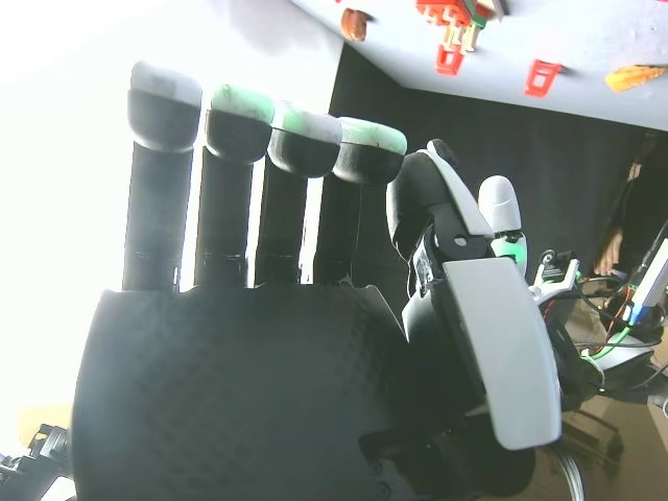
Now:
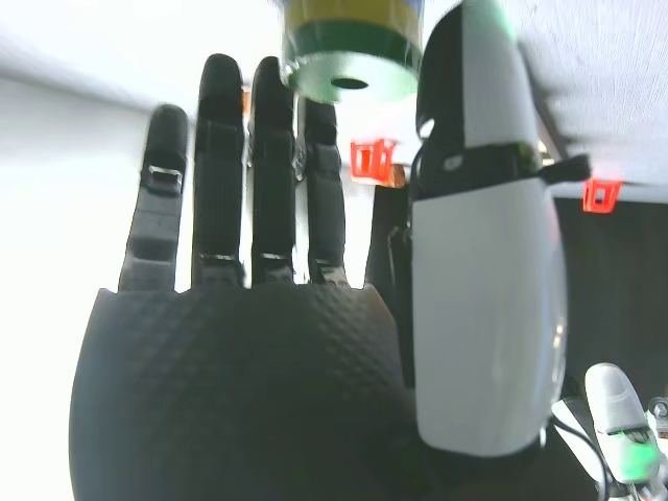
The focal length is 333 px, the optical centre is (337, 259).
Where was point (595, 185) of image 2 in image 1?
[536, 66]
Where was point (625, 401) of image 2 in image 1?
[507, 208]
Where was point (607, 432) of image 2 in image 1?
[490, 231]
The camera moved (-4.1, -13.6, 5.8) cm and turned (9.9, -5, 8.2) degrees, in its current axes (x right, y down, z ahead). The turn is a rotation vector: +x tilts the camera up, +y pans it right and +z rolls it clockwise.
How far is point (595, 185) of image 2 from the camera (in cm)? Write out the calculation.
Same point in image 1: (536, 66)
Lens distortion: too large to triangulate
Depth ≈ 39.4 cm
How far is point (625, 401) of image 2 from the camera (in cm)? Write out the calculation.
Same point in image 1: (507, 208)
Lens distortion: too large to triangulate
Depth ≈ 25.2 cm
